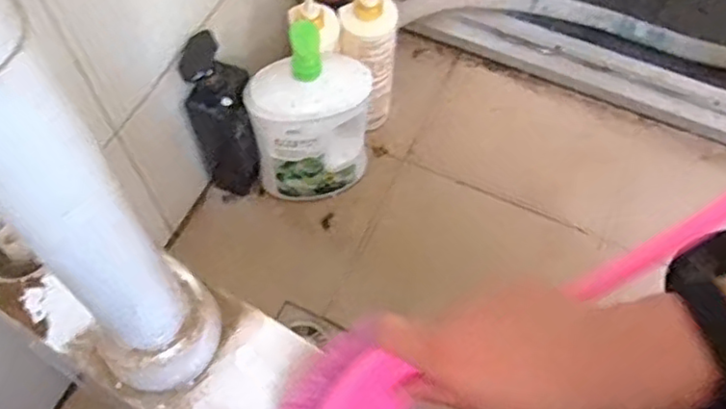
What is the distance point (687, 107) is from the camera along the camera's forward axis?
1.02 m

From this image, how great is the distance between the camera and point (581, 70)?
1.05 metres

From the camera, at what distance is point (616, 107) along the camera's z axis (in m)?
1.05

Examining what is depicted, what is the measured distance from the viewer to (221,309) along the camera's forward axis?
1.547 feet

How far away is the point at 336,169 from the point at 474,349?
0.54m

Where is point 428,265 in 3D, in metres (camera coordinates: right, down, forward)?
(0.092, 0.084, 0.941)

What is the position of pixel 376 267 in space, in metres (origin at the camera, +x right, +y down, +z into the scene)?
(0.019, 0.086, 0.923)

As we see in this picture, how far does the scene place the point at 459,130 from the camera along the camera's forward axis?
105.3 cm

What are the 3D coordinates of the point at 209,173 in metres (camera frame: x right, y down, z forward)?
(-0.215, -0.043, 0.937)

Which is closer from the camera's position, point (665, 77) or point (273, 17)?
point (273, 17)

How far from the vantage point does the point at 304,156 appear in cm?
86.1

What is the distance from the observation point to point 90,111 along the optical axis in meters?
0.65

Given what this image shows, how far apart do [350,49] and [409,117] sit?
22.0 cm

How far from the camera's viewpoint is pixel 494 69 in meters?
1.08

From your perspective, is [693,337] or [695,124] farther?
[695,124]

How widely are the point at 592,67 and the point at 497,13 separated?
177 mm

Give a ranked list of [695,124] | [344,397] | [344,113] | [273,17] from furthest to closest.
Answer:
[695,124] → [273,17] → [344,113] → [344,397]

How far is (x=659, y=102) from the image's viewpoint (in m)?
1.03

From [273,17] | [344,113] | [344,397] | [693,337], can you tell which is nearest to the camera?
[693,337]

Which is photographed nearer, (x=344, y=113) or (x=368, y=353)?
(x=368, y=353)

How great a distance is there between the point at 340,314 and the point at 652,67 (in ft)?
2.01

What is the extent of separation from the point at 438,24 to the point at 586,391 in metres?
0.84

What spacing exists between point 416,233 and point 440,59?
306 millimetres
